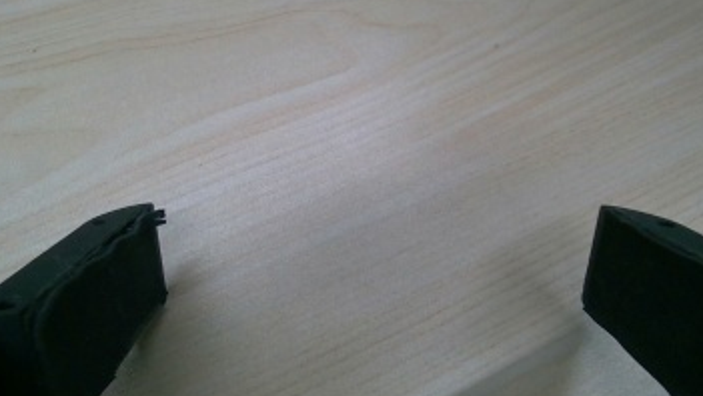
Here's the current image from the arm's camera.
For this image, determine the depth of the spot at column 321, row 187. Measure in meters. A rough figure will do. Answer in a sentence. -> The spot at column 321, row 187 lies at roughly 0.11 meters from the camera.
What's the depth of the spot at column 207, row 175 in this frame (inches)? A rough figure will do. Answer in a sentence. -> From where the picture was taken, the spot at column 207, row 175 is about 4 inches away.
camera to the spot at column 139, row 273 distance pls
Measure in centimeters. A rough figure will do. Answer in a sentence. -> The spot at column 139, row 273 has a depth from the camera of 8 centimeters.
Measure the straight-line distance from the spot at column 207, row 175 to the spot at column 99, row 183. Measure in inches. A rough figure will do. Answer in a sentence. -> The straight-line distance between the spot at column 207, row 175 and the spot at column 99, row 183 is 1 inch.
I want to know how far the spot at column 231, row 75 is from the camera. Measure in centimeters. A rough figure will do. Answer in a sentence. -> From the viewpoint of this photo, the spot at column 231, row 75 is 13 centimeters away.
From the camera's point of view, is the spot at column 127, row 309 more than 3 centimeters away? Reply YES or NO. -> YES
